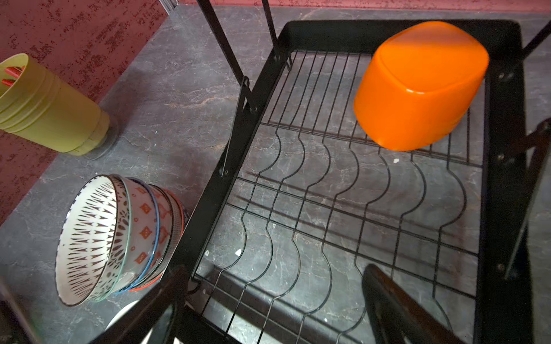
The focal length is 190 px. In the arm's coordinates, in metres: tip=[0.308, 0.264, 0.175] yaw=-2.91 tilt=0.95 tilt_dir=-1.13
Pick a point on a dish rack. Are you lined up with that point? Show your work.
Dish rack: pixel (337, 228)
Where the gripper would land if lowered straight down: (307, 271)
Offset right in the image ≈ 0.040 m
Offset up in the image ≈ 0.042 m
Image right, in the arm's axes = (cos(yaw), sin(yaw)) = (cos(-2.91), sin(-2.91)) = (-0.973, -0.230)
Image up, in the arm's axes = (-sin(yaw), cos(yaw)) = (0.230, -0.973)
Move = offset right * image right + offset up * image up = 0.040 * (-0.973, -0.230) + 0.042 * (0.230, -0.973) = (-0.029, -0.050) m
New position = tip + move = (0.308, 0.264) + (-0.029, -0.050) = (0.279, 0.214) m
Length of the move = sqrt((-0.029)^2 + (-0.050)^2) = 0.058 m
Lined up (within 0.02 m)? 0.058 >= 0.02, so no
